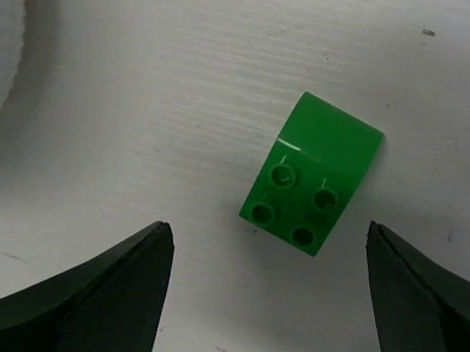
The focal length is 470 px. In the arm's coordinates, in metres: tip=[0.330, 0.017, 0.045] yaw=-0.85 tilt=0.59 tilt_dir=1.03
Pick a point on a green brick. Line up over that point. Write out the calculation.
Green brick: at (321, 155)
Going straight down, the gripper lands at: (279, 216)
Offset right in the image ≈ 0.013 m
Offset up in the image ≈ 0.023 m
Image right, in the arm's axes = (cos(yaw), sin(yaw)) = (cos(-0.85), sin(-0.85)) = (0.660, -0.751)
Image up, in the arm's axes = (-sin(yaw), cos(yaw)) = (0.751, 0.660)
Move = offset right × image right + offset up × image up = 0.013 × (0.660, -0.751) + 0.023 × (0.751, 0.660) = (0.026, 0.005) m
Goal = tip + move = (0.330, 0.017) + (0.026, 0.005) = (0.356, 0.022) m
Distance to move = √(0.026² + 0.005²) = 0.026 m
Lined up before moving (within 0.02 m)? 0.026 ≥ 0.02, so no
